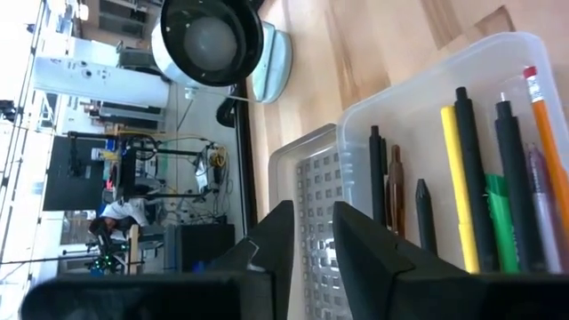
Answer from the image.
Q1. If this photo were flipped horizontally, would the black pen located at column 484, row 238 appear on the right or left side of the gripper?
A) right B) left
A1. B

Q2. Would the yellow pencil located at column 447, row 111 have to move leftward in the picture to reach its centre?
A) no B) yes
A2. B

Q3. If the image were displayed upside down on a monitor, which of the yellow pencil located at column 447, row 111 or the black pen located at column 484, row 238 would a viewer see further up the screen?
A) the yellow pencil B) the black pen
A3. B

Q4. For the quickest grab of the black pen located at column 484, row 238, should the gripper parked at the left or right edge of the picture be used?
A) right B) left
A4. A

